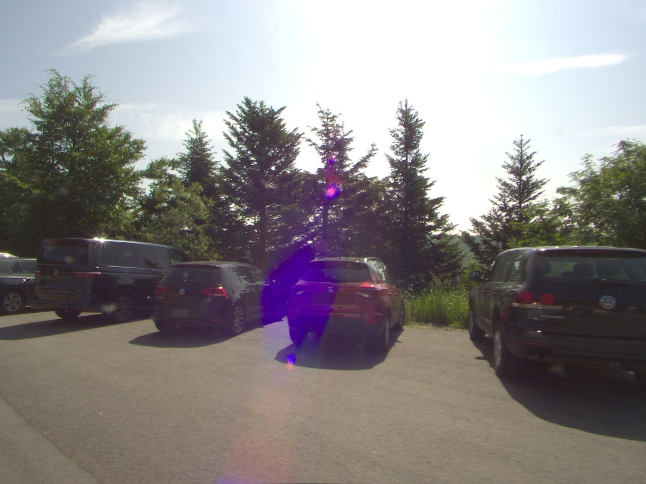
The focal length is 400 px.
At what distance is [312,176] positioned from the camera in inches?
714

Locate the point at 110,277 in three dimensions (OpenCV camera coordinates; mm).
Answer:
(-4775, 763, 8686)

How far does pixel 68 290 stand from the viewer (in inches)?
327

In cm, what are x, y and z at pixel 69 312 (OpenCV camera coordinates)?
(-626, 167, 953)

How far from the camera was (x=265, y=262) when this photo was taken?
1631 centimetres

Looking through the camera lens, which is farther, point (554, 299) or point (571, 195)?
point (571, 195)

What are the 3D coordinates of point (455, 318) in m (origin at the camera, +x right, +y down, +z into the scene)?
(3.37, 1.88, 10.26)

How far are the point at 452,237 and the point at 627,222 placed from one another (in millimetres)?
9234

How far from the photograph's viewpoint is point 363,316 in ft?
20.2

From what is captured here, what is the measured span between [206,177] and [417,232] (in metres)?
12.2

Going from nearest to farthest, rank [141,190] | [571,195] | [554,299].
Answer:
[554,299] < [571,195] < [141,190]

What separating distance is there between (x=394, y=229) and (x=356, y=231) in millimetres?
1760

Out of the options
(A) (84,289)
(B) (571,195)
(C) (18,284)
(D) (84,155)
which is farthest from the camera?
(D) (84,155)

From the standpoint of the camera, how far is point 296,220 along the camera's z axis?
1460 centimetres

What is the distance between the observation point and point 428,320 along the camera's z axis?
1053 centimetres

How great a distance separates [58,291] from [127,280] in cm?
139

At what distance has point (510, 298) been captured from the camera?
5.05 meters

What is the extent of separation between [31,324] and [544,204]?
1421cm

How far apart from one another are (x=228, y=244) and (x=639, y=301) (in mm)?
13535

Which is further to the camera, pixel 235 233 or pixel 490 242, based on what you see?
pixel 490 242

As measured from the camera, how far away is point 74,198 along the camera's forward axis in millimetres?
16692

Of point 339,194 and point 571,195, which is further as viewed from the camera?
point 339,194

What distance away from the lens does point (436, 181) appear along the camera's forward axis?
18.2m
